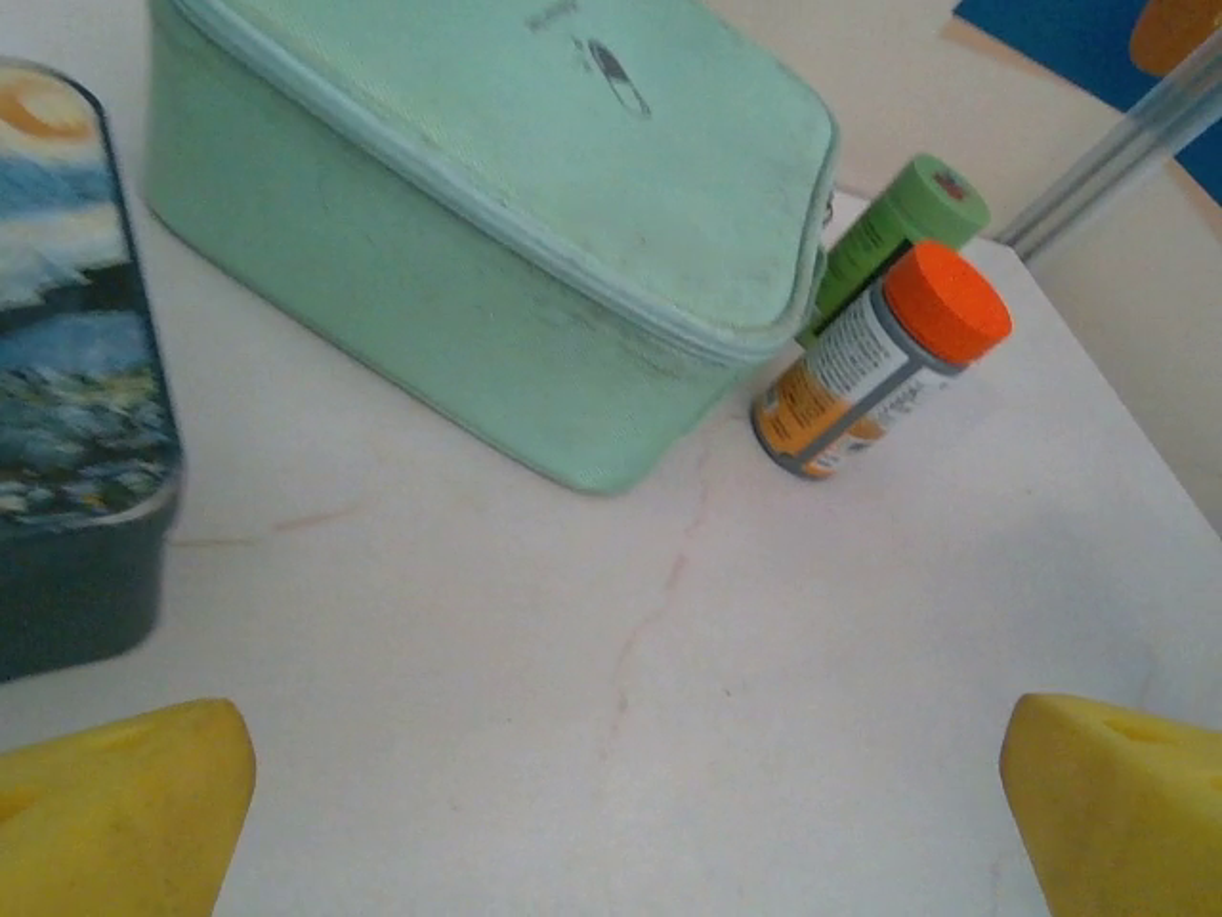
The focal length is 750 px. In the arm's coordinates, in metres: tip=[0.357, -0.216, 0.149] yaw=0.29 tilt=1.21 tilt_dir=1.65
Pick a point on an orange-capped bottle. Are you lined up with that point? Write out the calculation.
Orange-capped bottle: pixel (927, 319)
Going straight down, the gripper lands at: (362, 910)
Error right in the image ≈ 0.149 m
Error up in the image ≈ 0.195 m
Image right, in the arm's axes = (cos(yaw), sin(yaw)) = (cos(0.29), sin(0.29)) = (0.958, 0.286)
Image up, in the arm's axes = (-sin(yaw), cos(yaw)) = (-0.286, 0.958)
Move = error right * image right + error up * image up = 0.149 * (0.958, 0.286) + 0.195 * (-0.286, 0.958) = (0.087, 0.229) m
Goal = tip + move = (0.357, -0.216) + (0.087, 0.229) = (0.444, 0.013) m
Distance to move = sqrt(0.087^2 + 0.229^2) = 0.245 m
Lined up (within 0.02 m)? 0.245 >= 0.02, so no
